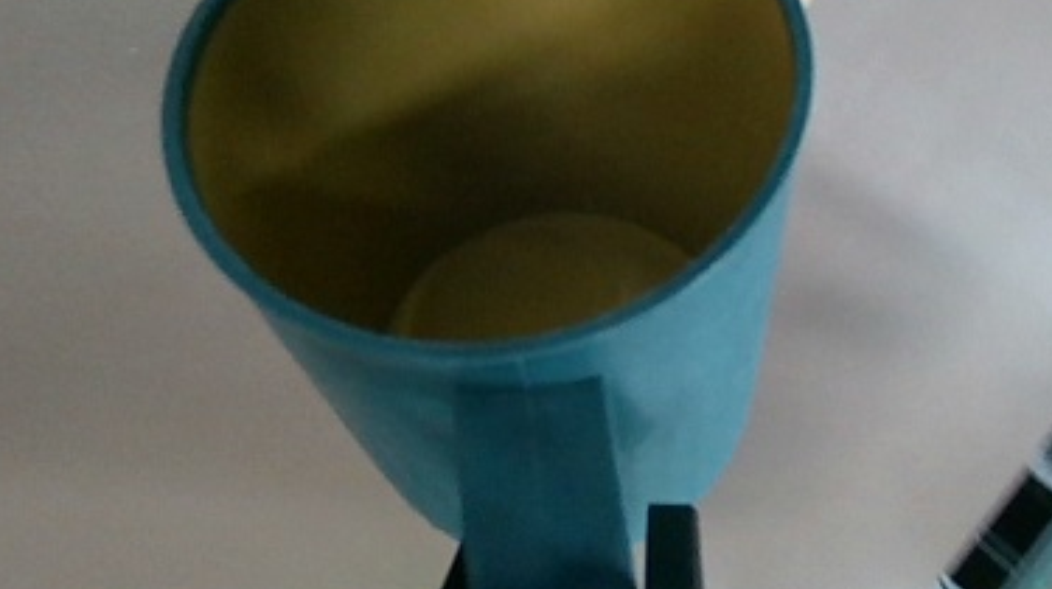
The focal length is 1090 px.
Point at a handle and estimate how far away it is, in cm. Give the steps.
Position in the image: (545, 534)
Edges: (467, 561), (628, 538)
Span in pixels = √((628 − 467)² + (561 − 538)²) = 163 px
Actual span ≈ 1.7 cm
Distance = focal length × actual span / span in pixels = 1090 × 1.7 / 163 = 11.4 cm
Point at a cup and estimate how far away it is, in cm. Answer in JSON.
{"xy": [489, 99], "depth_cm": 18.5}
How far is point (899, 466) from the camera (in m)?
1.257
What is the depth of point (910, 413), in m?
1.199
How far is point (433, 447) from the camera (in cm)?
13.3
